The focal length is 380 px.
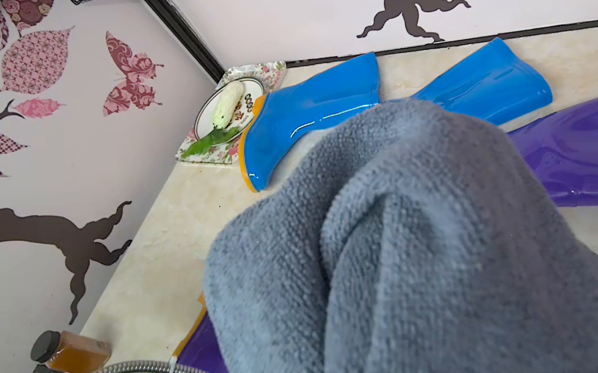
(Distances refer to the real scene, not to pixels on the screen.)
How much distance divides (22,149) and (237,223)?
84.9cm

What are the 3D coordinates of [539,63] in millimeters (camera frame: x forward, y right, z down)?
(581, 416, -199)

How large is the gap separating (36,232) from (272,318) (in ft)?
2.909

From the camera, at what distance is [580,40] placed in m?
0.559

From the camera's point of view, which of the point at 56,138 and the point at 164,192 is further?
the point at 164,192

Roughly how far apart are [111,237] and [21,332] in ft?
0.698

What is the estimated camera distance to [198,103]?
1.079 meters

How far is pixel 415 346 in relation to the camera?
0.231 ft

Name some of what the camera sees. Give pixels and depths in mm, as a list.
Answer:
- cloth (412, 265): 73 mm

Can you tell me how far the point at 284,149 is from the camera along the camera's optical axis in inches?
29.60

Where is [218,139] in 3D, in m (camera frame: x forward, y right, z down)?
(0.916, -0.179, -0.107)

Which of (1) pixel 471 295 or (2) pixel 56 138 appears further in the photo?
(2) pixel 56 138

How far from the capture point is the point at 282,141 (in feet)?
2.478

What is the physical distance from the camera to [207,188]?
87.7cm

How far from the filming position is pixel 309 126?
0.744 m

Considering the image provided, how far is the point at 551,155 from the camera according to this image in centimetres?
45.3

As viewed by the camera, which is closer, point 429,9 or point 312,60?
point 429,9

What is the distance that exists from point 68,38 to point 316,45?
511 millimetres
